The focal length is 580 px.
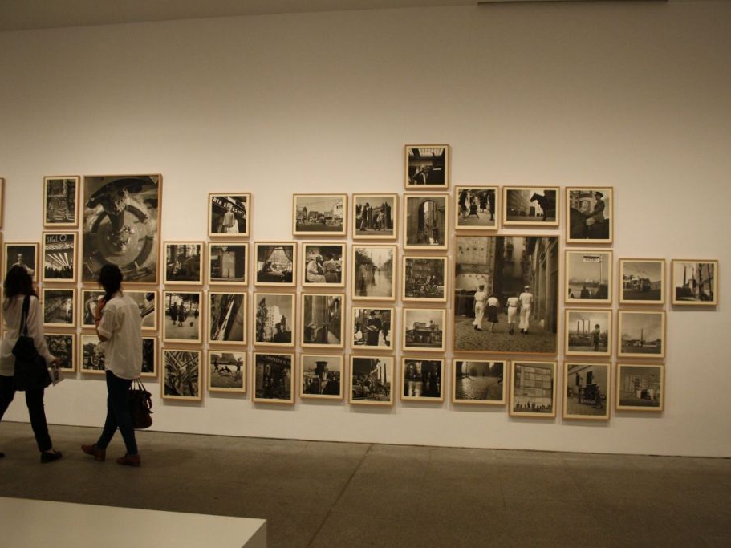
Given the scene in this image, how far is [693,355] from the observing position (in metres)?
7.01

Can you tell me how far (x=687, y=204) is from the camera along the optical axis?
23.2 feet

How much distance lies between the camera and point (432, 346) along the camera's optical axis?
7.30m

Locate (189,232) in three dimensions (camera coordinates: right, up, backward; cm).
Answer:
(-240, 57, -784)

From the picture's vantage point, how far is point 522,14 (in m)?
7.27

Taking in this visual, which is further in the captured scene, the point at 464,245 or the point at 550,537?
the point at 464,245

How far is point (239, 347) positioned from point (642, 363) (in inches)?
201

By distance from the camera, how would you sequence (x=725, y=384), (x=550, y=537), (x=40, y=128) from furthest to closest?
(x=40, y=128), (x=725, y=384), (x=550, y=537)

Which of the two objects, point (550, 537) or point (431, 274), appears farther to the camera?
point (431, 274)

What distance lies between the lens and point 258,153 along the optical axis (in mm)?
7716

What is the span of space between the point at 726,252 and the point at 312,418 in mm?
5547

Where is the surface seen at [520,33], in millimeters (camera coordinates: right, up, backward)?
(1956, 3042, -7275)

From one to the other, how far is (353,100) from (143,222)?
3.31m

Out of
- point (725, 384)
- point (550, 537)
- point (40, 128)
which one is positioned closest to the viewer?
point (550, 537)

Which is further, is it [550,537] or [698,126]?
[698,126]

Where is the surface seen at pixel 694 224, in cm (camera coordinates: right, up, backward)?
(403, 61, -707)

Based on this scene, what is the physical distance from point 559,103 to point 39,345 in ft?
22.4

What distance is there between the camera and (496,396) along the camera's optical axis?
23.6ft

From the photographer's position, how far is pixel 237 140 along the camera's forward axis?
25.5 feet

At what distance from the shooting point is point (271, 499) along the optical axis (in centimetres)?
543

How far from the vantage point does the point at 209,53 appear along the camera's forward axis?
25.7 feet

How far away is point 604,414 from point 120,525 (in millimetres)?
6004

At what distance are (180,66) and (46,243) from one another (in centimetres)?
314
